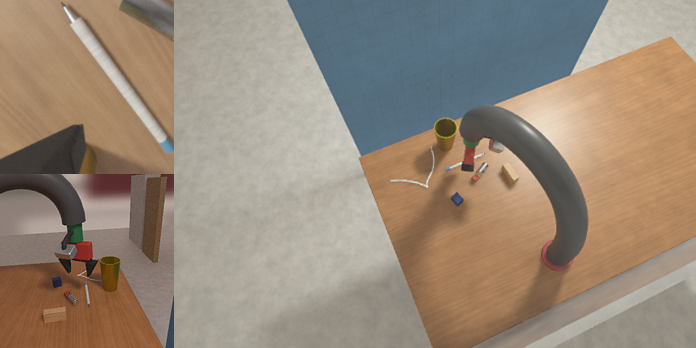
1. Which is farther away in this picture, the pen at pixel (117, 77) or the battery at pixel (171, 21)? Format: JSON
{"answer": "pen"}
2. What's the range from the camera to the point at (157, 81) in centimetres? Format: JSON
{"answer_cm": 18.0}
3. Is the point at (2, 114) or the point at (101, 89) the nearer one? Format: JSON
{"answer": "point at (101, 89)"}
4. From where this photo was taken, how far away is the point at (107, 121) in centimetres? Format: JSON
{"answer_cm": 20.4}
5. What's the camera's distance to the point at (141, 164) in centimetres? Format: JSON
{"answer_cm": 21.5}
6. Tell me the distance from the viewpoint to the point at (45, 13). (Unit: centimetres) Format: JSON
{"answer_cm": 18.0}
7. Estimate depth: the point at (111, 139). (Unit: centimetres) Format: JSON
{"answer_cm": 21.0}
